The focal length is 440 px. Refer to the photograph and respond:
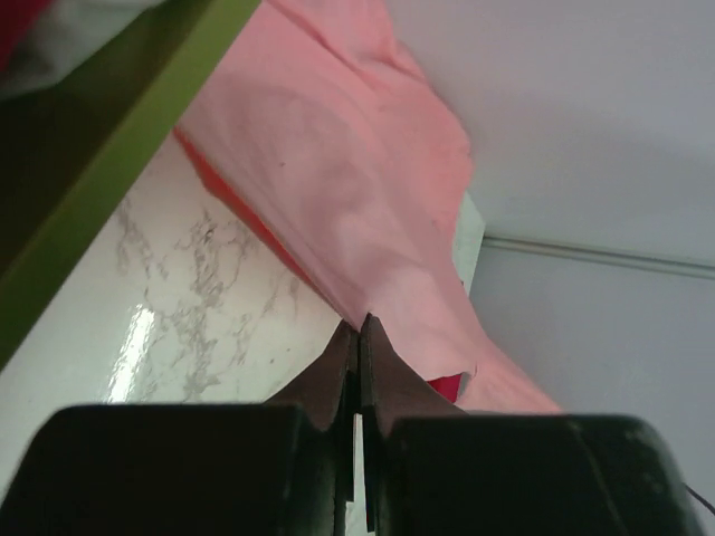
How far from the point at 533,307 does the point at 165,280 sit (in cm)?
80.7

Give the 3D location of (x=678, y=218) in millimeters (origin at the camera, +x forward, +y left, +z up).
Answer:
(660, -479, 79)

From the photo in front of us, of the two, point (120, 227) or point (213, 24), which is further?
point (120, 227)

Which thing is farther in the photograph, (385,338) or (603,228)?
(603,228)

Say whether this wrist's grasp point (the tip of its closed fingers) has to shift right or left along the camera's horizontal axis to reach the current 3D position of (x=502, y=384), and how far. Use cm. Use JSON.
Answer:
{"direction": "right", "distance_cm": 11.5}

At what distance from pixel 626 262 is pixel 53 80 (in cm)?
96.7

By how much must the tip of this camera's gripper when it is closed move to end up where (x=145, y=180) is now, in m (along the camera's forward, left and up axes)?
(0.104, 0.125, 0.071)

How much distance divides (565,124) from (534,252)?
0.47 m

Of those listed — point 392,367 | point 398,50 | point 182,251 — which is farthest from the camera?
point 398,50

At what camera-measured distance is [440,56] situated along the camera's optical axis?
46.2 centimetres

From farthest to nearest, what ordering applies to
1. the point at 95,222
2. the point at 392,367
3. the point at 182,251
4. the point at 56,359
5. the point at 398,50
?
the point at 398,50
the point at 182,251
the point at 56,359
the point at 392,367
the point at 95,222

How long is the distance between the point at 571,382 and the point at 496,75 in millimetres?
633

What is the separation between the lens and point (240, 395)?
355 mm

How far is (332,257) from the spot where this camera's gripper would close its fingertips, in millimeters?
100

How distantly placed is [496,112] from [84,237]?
0.54m

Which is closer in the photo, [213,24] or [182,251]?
[213,24]

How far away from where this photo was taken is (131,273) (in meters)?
0.26

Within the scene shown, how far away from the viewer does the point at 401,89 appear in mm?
442

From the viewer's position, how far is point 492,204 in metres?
0.83

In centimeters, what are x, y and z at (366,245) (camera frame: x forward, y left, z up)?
(26.7, -0.2, 1.5)

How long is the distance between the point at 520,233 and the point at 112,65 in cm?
93.4

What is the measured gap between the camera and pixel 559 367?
867 millimetres

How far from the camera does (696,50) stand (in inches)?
14.33

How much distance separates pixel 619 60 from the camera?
0.40 meters

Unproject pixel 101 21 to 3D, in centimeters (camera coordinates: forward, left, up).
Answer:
(8.0, 4.9, 4.6)

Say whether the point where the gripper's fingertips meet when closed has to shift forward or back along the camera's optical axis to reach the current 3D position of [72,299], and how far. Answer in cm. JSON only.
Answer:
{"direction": "forward", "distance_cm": 7.9}

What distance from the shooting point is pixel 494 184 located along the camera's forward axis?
738mm
